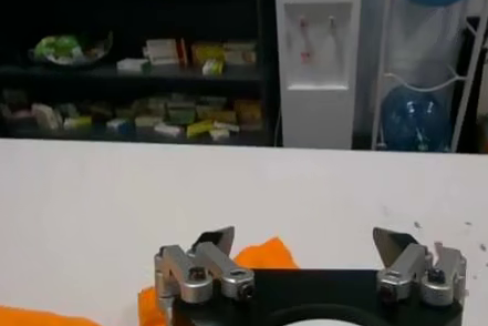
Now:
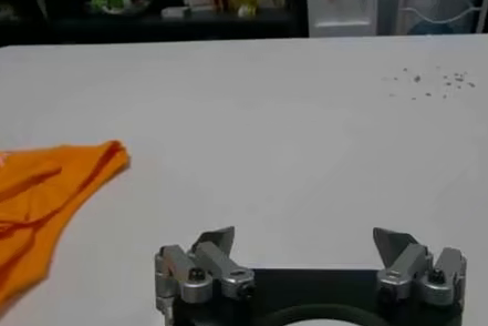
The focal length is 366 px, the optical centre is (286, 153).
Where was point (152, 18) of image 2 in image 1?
[106, 70]
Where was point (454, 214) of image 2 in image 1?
out of view
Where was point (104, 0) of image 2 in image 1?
[51, 48]
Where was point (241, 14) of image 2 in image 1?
[206, 72]
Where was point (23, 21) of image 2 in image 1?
out of view
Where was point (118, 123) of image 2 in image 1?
out of view
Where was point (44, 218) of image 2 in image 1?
out of view
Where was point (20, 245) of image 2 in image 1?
out of view
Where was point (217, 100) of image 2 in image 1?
[108, 280]
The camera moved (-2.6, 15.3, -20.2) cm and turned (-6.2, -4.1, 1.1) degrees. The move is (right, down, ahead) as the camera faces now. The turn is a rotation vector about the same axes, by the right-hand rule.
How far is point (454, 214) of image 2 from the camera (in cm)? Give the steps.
In image 1: out of view, so can't triangulate
Depth by eye ≈ 33.5 cm
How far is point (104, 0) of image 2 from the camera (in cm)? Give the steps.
In image 1: (51, 48)
Lens distortion: small
Without the rotation = (51, 48) rotated by (6.2, 4.1, -1.1) degrees = (76, 14)
Parallax in x = 76 − 104 = -28 px
Pixels from centre = 76 − 286 = -210 px
Depth = (focal length × move right − pixels from centre × move ahead) ÷ parallax = (366 × (-2.6) − (-210) × (-20.2)) ÷ (-28) = (-951.6 − 4242) ÷ (-28) = -5193.6 ÷ (-28) = 185.5 cm
